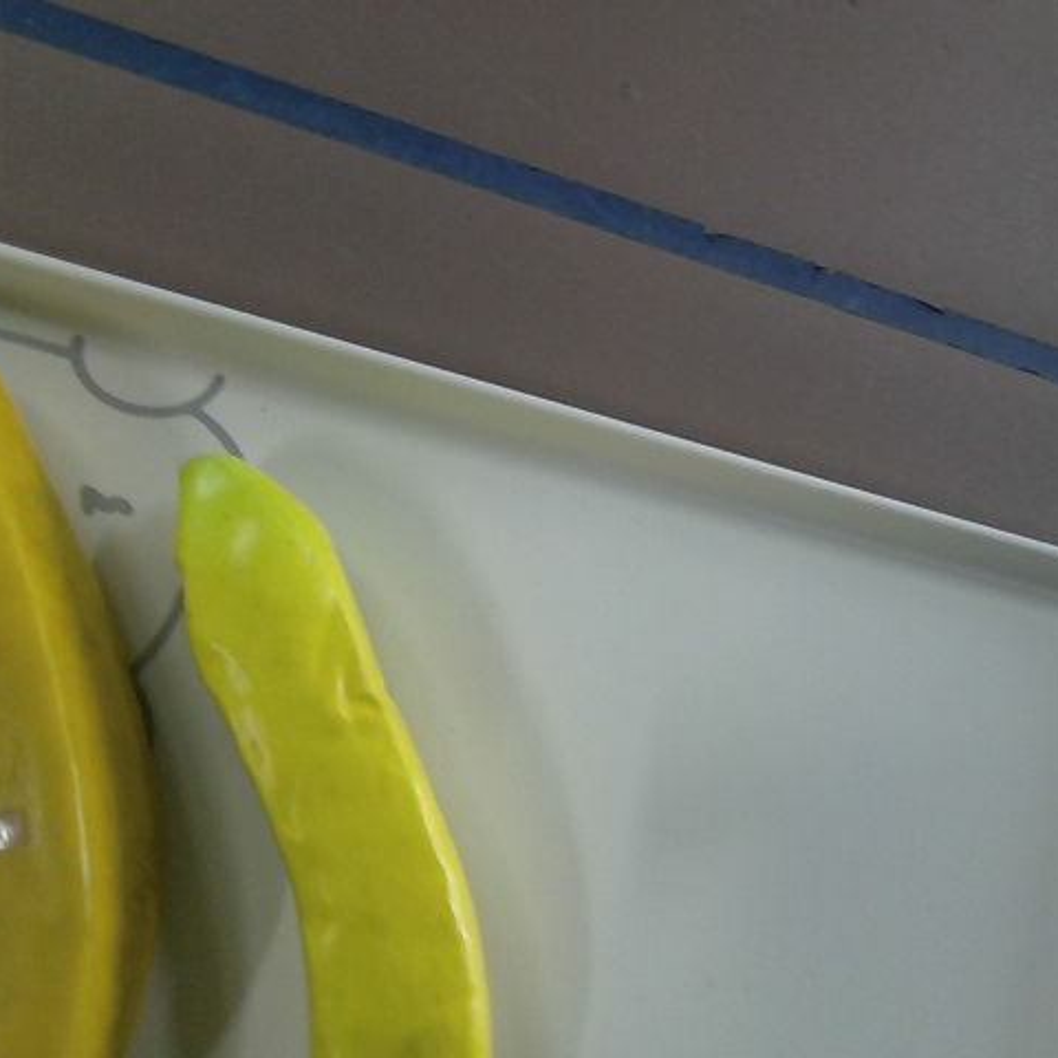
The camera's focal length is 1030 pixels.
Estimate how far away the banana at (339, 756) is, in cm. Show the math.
Actual size ≈ 2.9 cm
Edges: (254, 781), (409, 736)
Size in the image = √((409 - 254)² + (781 - 736)²) = 161 px
Distance = focal length · actual size / size in the image = 1030 · 2.9 / 161 = 18.6 cm
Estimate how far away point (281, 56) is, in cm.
23.8
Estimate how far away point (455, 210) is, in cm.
24.3
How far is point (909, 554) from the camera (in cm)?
25.7
